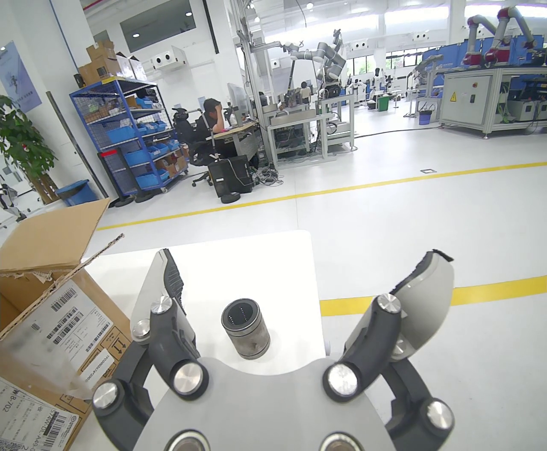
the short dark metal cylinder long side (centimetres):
8.1
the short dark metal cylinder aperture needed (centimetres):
4.6
